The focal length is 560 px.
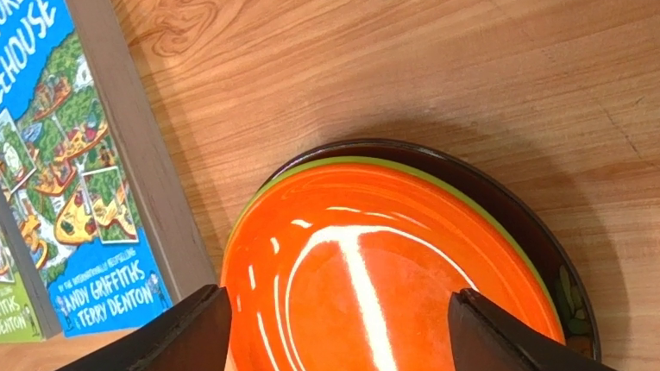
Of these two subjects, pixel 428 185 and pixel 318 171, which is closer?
pixel 428 185

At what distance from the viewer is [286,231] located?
0.22 metres

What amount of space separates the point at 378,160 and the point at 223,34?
102 millimetres

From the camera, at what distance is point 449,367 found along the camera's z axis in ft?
0.66

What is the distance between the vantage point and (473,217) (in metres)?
0.17

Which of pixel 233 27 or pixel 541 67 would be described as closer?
pixel 541 67

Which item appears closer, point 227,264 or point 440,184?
point 440,184

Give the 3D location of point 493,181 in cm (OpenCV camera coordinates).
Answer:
(5.3, -0.1, 18.1)

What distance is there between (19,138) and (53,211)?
0.146 feet

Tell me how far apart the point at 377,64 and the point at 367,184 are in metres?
0.05

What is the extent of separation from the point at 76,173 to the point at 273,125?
0.12 m

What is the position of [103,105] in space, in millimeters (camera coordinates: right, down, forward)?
(-106, -37, 264)

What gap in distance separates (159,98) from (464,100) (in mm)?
156

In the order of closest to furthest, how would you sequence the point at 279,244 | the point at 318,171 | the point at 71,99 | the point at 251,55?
the point at 318,171 < the point at 279,244 < the point at 251,55 < the point at 71,99

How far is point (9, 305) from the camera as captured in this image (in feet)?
1.20

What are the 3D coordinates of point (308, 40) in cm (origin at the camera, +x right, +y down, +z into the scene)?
(-0.8, -5.8, 22.9)

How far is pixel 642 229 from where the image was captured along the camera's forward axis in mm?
178

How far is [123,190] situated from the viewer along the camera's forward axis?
26.8 centimetres

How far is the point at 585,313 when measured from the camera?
0.573 feet

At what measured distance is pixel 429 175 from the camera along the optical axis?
0.599 feet

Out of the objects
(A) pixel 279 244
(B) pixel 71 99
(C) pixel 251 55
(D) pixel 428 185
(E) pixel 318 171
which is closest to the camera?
(D) pixel 428 185

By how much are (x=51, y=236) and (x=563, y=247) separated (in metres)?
0.28

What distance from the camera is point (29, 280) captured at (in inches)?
13.75
